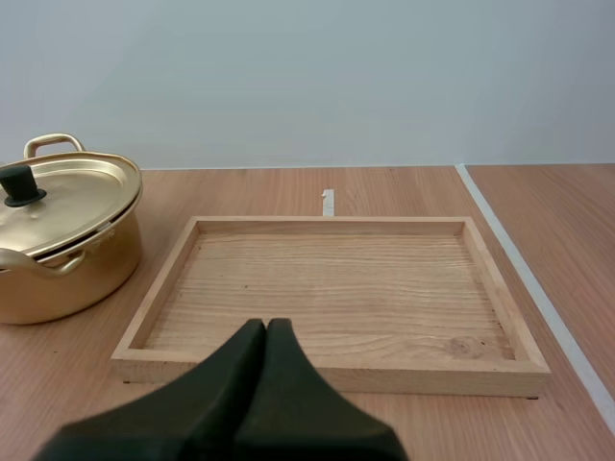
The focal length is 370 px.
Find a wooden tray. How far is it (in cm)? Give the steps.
Location: (400, 304)
Endpoints: (145, 297), (516, 307)
Size in pixels = sqrt((516 - 145)^2 + (307 - 297)^2) = 371 px
True size: about 26.0 cm
Depth = focal length * true size / size in pixels = 370 * 26.0 / 371 = 25.9 cm
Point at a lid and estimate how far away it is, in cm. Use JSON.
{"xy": [78, 191], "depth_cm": 30.0}
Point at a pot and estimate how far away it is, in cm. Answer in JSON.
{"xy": [69, 230], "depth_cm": 26.0}
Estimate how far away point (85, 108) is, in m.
0.448
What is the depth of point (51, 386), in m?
0.240
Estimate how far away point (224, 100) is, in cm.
43.5
